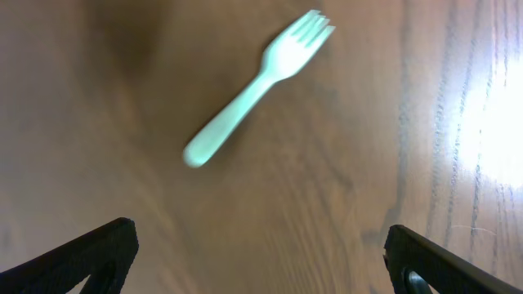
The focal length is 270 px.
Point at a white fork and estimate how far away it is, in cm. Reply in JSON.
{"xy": [291, 50], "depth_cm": 19.0}
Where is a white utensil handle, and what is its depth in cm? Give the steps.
Location: (204, 145)
Endpoints: (220, 112), (235, 127)
Size in pixels = √((235 − 220)² + (127 − 112)²) = 21 px
Real size ≈ 1.8 cm
Distance from the camera = focal length × real size ÷ size in pixels = 270 × 1.8 ÷ 21 = 23.1 cm
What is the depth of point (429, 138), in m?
0.189
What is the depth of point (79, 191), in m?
0.291
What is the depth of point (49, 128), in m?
0.275
